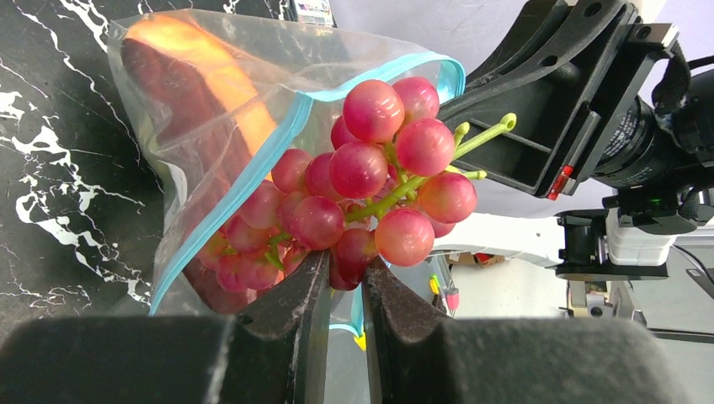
Which one is more in the foreground, the spot at pixel 639,190 or the spot at pixel 509,88?
=> the spot at pixel 509,88
Please tell me the depth of the spot at pixel 277,230 as seen from the camera.
=> around 148 mm
Next: the spot at pixel 646,172 or the spot at pixel 536,37, which is closer to the camera?
=> the spot at pixel 536,37
Estimate how far from the lens the spot at pixel 415,110 is.
=> around 123 mm
From the spot at pixel 415,110, how far is the spot at pixel 103,172?
=> around 299 mm
From where this photo was taken, how far away is the spot at pixel 103,172?
=> around 309 mm
Next, the distance between the spot at pixel 277,230 and the spot at pixel 639,190.
=> around 276 mm
Measure the spot at pixel 509,88 to the spot at pixel 646,172, straight line.
=> around 142 mm
